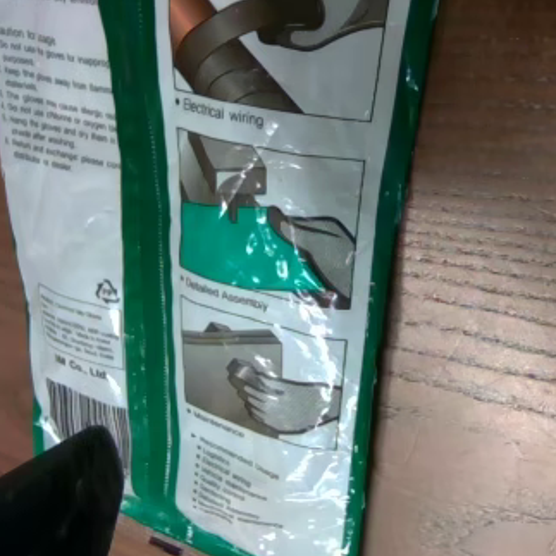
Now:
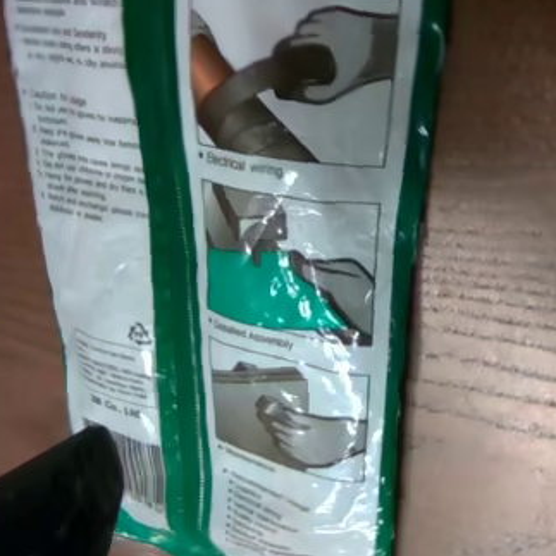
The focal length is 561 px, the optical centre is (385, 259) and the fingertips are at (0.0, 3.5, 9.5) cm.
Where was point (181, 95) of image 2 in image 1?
[158, 35]
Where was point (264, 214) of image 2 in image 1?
[242, 167]
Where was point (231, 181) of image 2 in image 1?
[208, 130]
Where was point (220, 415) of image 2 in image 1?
[189, 378]
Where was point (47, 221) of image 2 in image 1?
[11, 169]
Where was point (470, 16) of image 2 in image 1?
out of view
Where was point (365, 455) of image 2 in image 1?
[339, 422]
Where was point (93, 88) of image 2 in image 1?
[63, 26]
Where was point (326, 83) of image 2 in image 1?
[313, 28]
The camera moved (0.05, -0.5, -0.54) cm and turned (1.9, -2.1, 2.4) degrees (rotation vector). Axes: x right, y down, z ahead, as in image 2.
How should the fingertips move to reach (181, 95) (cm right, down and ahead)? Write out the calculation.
In image 1: (158, 35)
Lens distortion: small
With the camera's turn undone = (158, 35) rotated by (-1.9, 2.1, -2.4) degrees = (176, 68)
Parallax in y = 68 - 95 = -27 px
Pixels from centre = 68 - 259 = -191 px
Depth = (focal length × move down - pixels from centre × move ahead) / parallax = (561 × (-0.5) - (-191) × (-0.54)) / (-27) = (-280.5 - 103.14) / (-27) = -383.64 / (-27) = 14.2 cm
Right of the camera = (x - centre x) × depth / focal length = (181 - 385) × 14.2 / 561 = -5.2 cm
Down from the camera = (y - centre y) × depth / focal length = (95 - 259) × 14.2 / 561 = -4.2 cm
From the fingertips = (right, down, depth) - fingertips = (-5.2, -4.2, 14.2) - (0.0, 3.5, 9.5) = (-5.2, -7.7, 4.7) cm
Is that point where the fingertips would close? no
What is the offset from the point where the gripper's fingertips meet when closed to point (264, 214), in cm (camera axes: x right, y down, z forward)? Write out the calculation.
In image 1: (242, 167)
Lens distortion: small
With the camera's turn undone = (242, 167) rotated by (-1.9, 2.1, -2.4) degrees = (261, 192)
Parallax in y = 192 - 214 = -22 px
Pixels from centre = 192 - 259 = -67 px
Depth = (focal length × move down - pixels from centre × move ahead) / parallax = (561 × (-0.5) - (-67) × (-0.54)) / (-22) = (-280.5 - 36.18) / (-22) = -316.68 / (-22) = 14.4 cm
Right of the camera = (x - centre x) × depth / focal length = (264 - 385) × 14.4 / 561 = -3.1 cm
Down from the camera = (y - centre y) × depth / focal length = (214 - 259) × 14.4 / 561 = -1.2 cm
From the fingertips = (right, down, depth) - fingertips = (-3.1, -1.2, 14.4) - (0.0, 3.5, 9.5) = (-3.1, -4.7, 4.9) cm
Is that point where the fingertips would close? no
